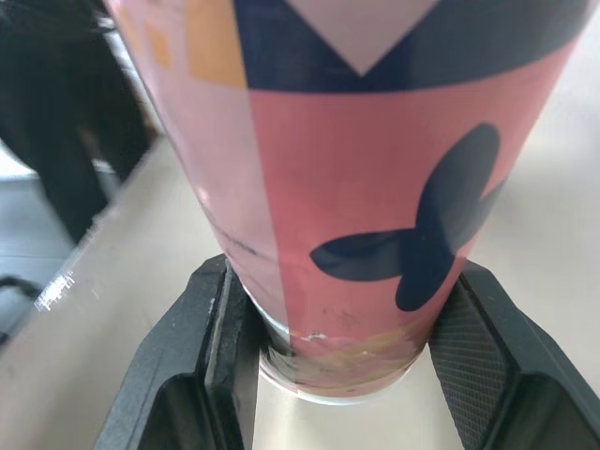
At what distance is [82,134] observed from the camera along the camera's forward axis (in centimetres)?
83.2

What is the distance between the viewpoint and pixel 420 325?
6.8 cm

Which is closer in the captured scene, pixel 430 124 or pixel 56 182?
pixel 430 124

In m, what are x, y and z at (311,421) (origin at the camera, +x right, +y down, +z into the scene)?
(0.003, 0.048, 0.090)

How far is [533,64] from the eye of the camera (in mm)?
45

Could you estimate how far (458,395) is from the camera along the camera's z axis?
0.227 feet

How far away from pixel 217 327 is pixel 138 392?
1.5 cm

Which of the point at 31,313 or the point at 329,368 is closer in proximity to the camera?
the point at 329,368

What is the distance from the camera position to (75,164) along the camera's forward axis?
32.73 inches

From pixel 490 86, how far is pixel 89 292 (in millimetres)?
179

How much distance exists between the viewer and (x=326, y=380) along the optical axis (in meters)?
0.075

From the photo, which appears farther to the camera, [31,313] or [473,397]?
[31,313]

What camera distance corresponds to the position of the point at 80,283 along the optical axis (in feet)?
0.569

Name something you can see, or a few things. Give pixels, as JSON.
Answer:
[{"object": "tube", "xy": [356, 160]}]

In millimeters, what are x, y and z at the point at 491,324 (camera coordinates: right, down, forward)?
(32, 17, 61)

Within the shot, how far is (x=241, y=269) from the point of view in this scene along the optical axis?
6.0 cm
